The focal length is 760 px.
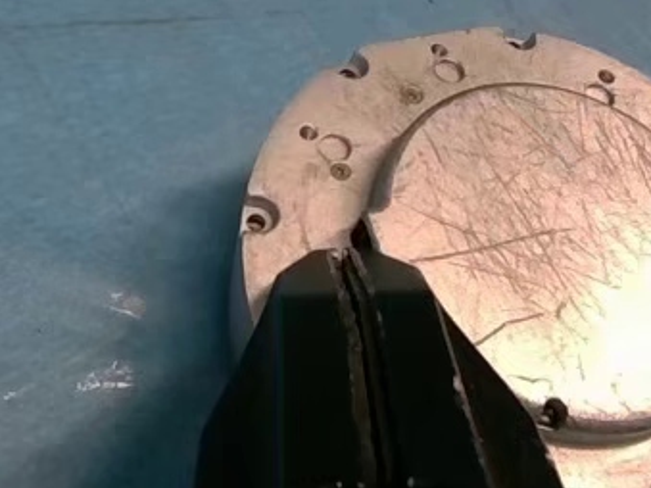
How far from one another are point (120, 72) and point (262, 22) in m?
0.041

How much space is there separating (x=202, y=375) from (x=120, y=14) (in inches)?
3.12

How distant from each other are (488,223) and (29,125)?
84 millimetres

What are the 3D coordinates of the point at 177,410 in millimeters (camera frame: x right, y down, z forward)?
(-25, 28, 130)

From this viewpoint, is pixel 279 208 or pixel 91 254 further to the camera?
pixel 91 254

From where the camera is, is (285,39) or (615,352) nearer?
(615,352)

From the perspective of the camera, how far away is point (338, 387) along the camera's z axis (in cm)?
7.2

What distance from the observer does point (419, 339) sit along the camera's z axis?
0.078m

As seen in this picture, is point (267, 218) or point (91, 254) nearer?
point (267, 218)

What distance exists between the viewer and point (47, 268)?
0.419 feet

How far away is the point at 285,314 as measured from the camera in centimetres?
8.1

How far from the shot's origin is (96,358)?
0.413 feet

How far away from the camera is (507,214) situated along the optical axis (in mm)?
114

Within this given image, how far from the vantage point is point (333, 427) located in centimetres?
6.8

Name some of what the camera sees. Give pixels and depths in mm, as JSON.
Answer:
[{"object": "lid", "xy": [557, 285], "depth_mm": 111}]

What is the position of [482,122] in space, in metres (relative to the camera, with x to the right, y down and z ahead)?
(0.025, -0.019, 0.120)

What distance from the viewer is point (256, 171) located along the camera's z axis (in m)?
0.113

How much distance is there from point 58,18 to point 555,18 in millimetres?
158
